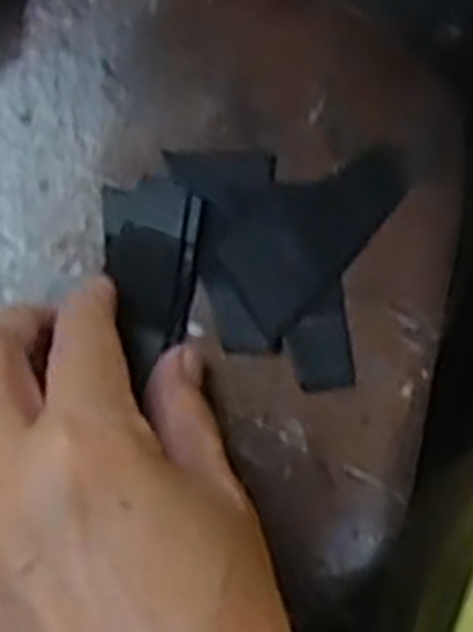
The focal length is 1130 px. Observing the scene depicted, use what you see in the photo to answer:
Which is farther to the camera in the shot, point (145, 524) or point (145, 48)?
point (145, 48)

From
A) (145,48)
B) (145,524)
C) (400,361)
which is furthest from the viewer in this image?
(145,48)

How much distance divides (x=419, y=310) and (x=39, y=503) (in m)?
0.138

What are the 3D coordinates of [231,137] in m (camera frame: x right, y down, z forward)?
(-0.002, -0.057, 0.357)

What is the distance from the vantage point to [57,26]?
379mm

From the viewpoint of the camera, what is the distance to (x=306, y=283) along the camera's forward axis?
0.339 metres

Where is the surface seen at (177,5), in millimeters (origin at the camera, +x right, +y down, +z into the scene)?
(-20, -105, 377)

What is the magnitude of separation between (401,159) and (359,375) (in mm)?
72

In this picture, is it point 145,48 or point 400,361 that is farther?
point 145,48

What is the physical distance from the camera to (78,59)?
0.373m

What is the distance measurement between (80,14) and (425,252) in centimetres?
14.4

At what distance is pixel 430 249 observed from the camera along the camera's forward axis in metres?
0.345

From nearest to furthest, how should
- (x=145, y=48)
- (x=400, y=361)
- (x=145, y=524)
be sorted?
(x=145, y=524) < (x=400, y=361) < (x=145, y=48)

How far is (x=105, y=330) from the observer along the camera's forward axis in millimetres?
300

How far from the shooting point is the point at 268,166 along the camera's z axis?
35.3 cm

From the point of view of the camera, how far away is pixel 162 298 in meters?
0.335

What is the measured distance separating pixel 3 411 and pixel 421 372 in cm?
12.3

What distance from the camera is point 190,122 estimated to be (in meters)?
0.361

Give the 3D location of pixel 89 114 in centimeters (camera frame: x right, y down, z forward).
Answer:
(-4.8, -6.6, 36.5)

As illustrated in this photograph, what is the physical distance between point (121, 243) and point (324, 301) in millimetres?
64

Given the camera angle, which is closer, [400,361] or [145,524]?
[145,524]

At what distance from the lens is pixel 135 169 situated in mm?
355

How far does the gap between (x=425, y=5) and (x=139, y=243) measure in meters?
0.138
